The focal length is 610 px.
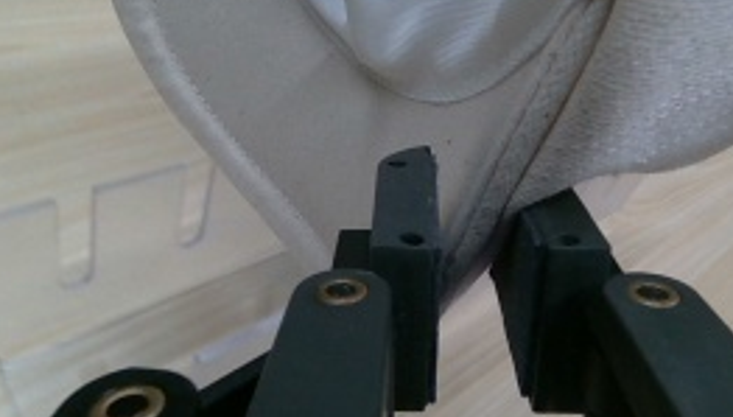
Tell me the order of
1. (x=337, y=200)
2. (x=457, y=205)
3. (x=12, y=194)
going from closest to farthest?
(x=457, y=205) < (x=337, y=200) < (x=12, y=194)

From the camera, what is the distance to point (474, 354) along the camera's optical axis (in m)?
0.255

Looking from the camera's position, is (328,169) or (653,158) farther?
(328,169)

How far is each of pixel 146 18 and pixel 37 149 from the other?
14.7cm

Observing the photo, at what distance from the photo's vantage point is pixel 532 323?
0.082m

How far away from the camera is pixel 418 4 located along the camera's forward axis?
5.28 inches

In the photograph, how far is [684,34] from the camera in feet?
0.253

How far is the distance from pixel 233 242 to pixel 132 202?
5.3 centimetres

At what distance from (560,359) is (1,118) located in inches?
11.20

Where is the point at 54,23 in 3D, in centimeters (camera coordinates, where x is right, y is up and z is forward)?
(-16.7, 10.0, 34.3)

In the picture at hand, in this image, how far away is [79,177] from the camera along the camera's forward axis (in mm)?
273

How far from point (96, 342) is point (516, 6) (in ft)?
0.609

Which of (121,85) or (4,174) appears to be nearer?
(4,174)

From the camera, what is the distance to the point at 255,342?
0.236 meters

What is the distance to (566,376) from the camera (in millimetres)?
83

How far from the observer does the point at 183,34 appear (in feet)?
0.544

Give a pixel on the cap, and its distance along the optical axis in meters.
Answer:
(253, 48), 0.168 meters

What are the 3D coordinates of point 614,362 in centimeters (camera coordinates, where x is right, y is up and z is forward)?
(2.9, -1.8, 6.8)
